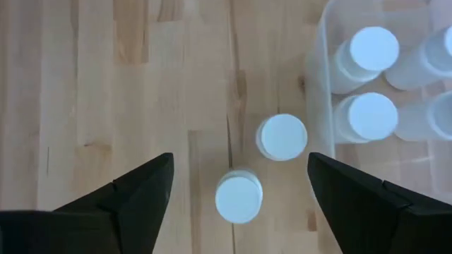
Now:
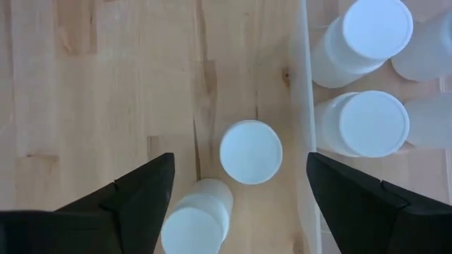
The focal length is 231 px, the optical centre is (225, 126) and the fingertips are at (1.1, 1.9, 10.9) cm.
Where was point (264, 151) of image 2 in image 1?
[294, 135]
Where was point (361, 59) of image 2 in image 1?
[363, 71]
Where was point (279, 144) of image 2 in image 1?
[304, 131]
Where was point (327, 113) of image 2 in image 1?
[338, 111]
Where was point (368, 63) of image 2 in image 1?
[367, 74]
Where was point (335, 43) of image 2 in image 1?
[344, 59]
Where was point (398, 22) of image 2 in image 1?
[389, 46]
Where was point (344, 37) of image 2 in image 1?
[351, 54]
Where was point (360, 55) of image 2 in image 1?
[362, 68]
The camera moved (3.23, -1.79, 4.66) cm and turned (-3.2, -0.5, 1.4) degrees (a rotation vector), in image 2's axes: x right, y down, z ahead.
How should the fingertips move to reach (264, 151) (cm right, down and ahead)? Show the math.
Same point in image 1: (294, 135)
Lens distortion: small
Corrected for the turn = (294, 135) rotated by (3.2, 0.5, -1.4) degrees = (296, 120)
Parallax in x = 296 - 264 = 32 px
Pixels from centre = 296 - 225 = 71 px
Depth = (focal length * move right - pixels from centre * move ahead) / parallax = (231 * 3.23 - 71 * 4.66) / 32 = (746.13 - 330.86) / 32 = 415.27 / 32 = 13.0 cm
Right of the camera = (x - centre x) * depth / focal length = (264 - 225) * 13.0 / 231 = 2.2 cm
Down from the camera = (y - centre y) * depth / focal length = (151 - 126) * 13.0 / 231 = 1.4 cm
From the fingertips = (right, down, depth) - fingertips = (2.2, 1.4, 13.0) - (1.1, 1.9, 10.9) = (1.1, -0.5, 2.1) cm
Would the fingertips close on that exact spot? no
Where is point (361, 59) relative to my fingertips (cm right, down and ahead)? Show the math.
Same point in image 1: (363, 71)
Lens distortion: small
Corrected for the turn = (363, 71) rotated by (3.2, 0.5, -1.4) degrees = (366, 53)
Parallax in y = 53 - 59 = -6 px, too small to triangulate
Depth ~ 12.6 cm
Right of the camera ~ 7.6 cm
Down from the camera ~ -3.7 cm
From the fingertips = (right, down, depth) - fingertips = (7.6, -3.7, 12.6) - (1.1, 1.9, 10.9) = (6.5, -5.6, 1.7) cm
Would the fingertips close on that exact spot? no
